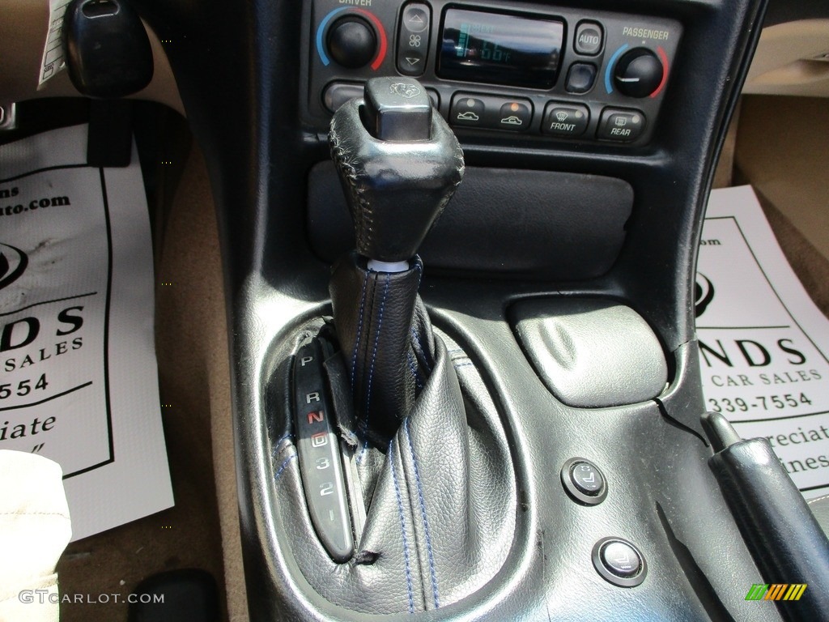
The black plastic console panel seen at [499, 223] or the gear shift lever seen at [398, 393] bigger?
Answer:
The gear shift lever, by longest dimension.
Can the hand, opened 17 cm, get around the leather shift boot seen at [410, 479]? Yes or no?
Answer:
Yes
Ignore everything else; how wide is the red and blue temperature dial seen at [351, 39]?
Answer:
Approximately 3.4 cm.
How far is it from the gear shift lever seen at [398, 393] over to the red and blue temperature dial seen at [351, 39]?
Answer:
16.9 cm
Between the center console storage lid and the gear selector indicator plate, which is nearer the lens?
Answer:
Looks like the gear selector indicator plate.
